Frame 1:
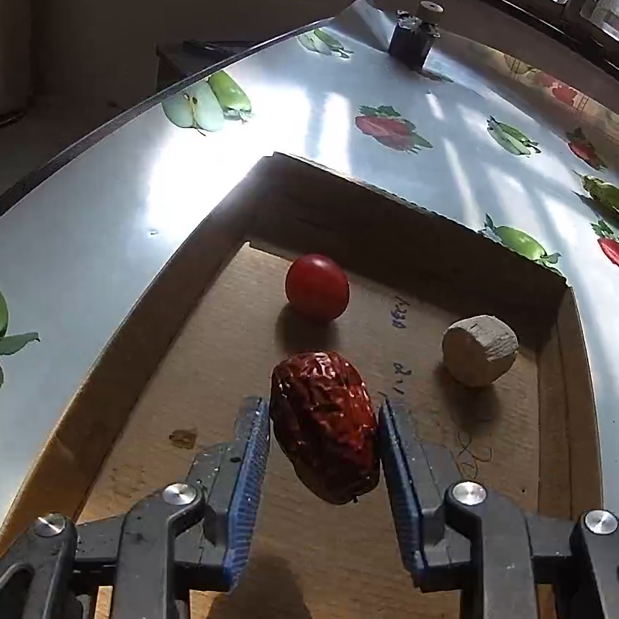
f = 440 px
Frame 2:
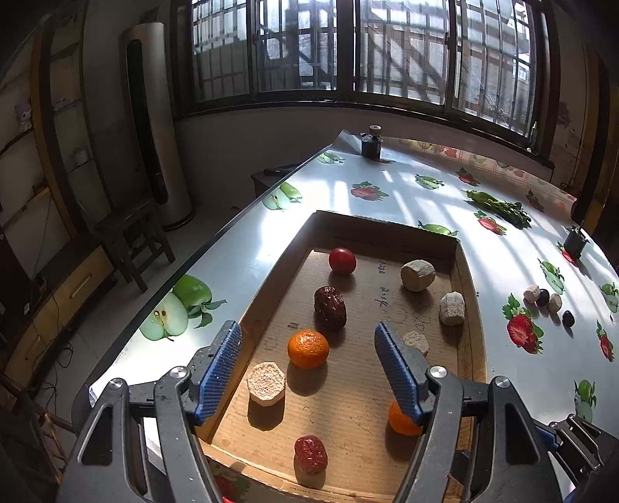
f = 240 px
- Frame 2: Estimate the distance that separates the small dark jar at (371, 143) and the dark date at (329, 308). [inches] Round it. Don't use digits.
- Twenty-two inches
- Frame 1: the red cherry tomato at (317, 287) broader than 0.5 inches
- Yes
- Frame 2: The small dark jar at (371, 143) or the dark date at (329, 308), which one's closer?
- The dark date
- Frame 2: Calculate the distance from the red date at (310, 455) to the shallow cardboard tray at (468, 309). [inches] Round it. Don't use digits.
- Eight inches
